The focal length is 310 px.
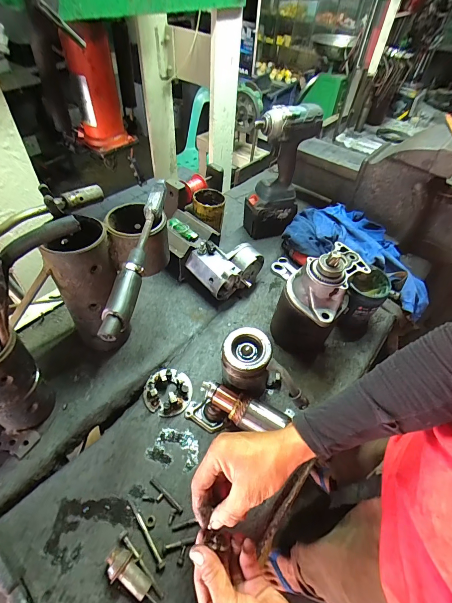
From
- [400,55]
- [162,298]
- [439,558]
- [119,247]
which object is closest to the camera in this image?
[439,558]

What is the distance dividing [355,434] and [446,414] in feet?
0.312

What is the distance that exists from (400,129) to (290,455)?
4.670ft

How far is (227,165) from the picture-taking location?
1.112 m

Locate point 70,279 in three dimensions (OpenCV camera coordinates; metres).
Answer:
(-0.214, -0.030, 0.428)

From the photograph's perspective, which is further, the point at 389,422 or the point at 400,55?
the point at 400,55

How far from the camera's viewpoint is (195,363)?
1.884ft

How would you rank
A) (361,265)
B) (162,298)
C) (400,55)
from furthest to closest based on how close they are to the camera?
(400,55)
(162,298)
(361,265)

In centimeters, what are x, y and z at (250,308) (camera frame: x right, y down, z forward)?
(5.2, 1.4, 66.8)

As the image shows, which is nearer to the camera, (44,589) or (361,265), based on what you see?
(44,589)

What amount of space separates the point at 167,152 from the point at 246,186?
1.534 feet

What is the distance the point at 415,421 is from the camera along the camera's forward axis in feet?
1.094

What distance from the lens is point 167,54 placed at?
3.319 feet

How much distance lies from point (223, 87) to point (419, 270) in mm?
737

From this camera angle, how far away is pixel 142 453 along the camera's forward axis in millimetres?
473

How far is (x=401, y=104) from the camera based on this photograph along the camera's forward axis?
1313 mm

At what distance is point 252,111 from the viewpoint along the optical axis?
114.4cm

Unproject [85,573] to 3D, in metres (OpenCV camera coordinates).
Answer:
(-0.171, 0.331, 0.380)

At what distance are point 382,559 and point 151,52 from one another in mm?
1322

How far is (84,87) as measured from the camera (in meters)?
0.736

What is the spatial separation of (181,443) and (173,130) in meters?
1.179

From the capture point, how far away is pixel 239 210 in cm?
93.3

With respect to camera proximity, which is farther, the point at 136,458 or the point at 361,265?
the point at 361,265
